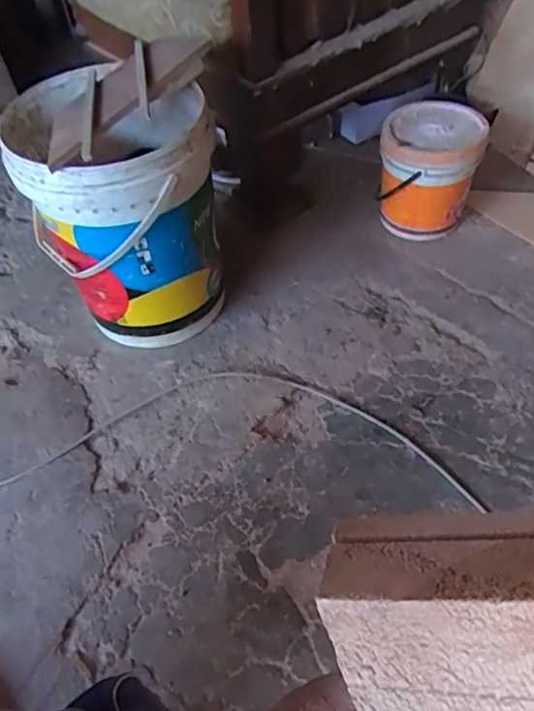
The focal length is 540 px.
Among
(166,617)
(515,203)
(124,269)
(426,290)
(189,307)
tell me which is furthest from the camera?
(515,203)

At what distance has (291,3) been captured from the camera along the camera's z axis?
1082mm

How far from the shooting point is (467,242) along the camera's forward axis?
46.21 inches

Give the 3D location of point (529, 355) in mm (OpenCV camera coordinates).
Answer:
(469, 5, 969)

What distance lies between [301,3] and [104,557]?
3.428 ft

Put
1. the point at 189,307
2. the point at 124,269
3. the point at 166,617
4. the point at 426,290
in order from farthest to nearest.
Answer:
the point at 426,290 → the point at 189,307 → the point at 124,269 → the point at 166,617

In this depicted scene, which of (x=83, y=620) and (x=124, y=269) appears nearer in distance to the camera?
(x=83, y=620)

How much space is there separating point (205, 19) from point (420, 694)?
3.683 feet

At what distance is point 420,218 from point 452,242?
0.089m

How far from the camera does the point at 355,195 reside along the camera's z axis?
124.7 centimetres

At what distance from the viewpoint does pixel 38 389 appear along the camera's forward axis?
0.977 meters

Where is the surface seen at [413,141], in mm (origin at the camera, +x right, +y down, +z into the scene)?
(277, -396, 1077)

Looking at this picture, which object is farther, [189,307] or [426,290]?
[426,290]

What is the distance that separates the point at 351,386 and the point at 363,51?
0.670 metres

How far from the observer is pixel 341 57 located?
1.105 metres

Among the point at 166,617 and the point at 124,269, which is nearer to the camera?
the point at 166,617

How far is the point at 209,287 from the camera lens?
0.992 metres

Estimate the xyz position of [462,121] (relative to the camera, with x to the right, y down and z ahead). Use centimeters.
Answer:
(37.6, -44.1, 109.9)

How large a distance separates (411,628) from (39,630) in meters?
0.732

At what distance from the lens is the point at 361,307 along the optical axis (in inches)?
42.03

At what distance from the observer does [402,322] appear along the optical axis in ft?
3.404

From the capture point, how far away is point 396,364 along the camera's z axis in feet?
3.187

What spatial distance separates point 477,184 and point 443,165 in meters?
0.267
